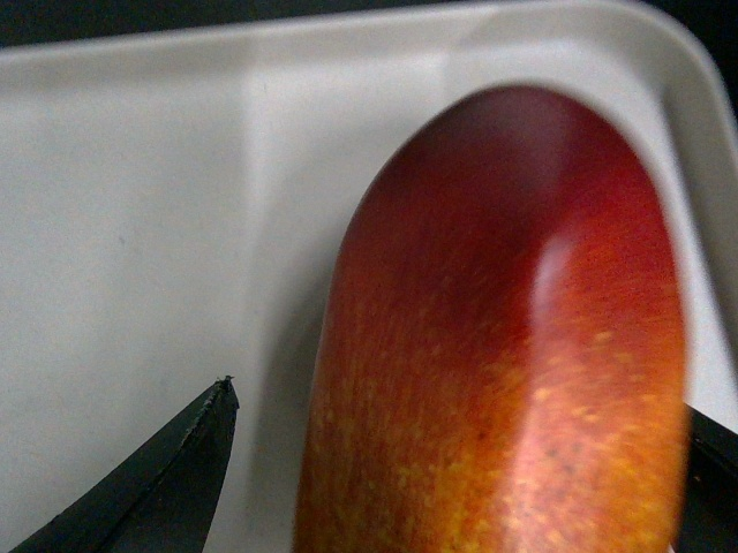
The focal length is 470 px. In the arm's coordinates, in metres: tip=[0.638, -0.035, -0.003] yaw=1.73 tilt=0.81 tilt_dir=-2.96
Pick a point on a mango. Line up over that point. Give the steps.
Mango: pixel (497, 345)
Where the gripper would land: (420, 390)
Gap right in the image ≈ 0.009 m
Gap up in the image ≈ 0.003 m
Image right, in the arm's axes = (cos(yaw), sin(yaw)) = (cos(1.73), sin(1.73)) = (-0.159, 0.987)
Image up, in the arm's axes = (-sin(yaw), cos(yaw)) = (-0.987, -0.159)
Move = gap right × image right + gap up × image up = 0.009 × (-0.159, 0.987) + 0.003 × (-0.987, -0.159) = (-0.004, 0.008) m
Goal = tip + move = (0.638, -0.035) + (-0.004, 0.008) = (0.634, -0.027) m
Length of the move = √((-0.004)² + 0.008²) = 0.009 m
Lined up before the move (within 0.02 m)? 0.009 < 0.02, so yes
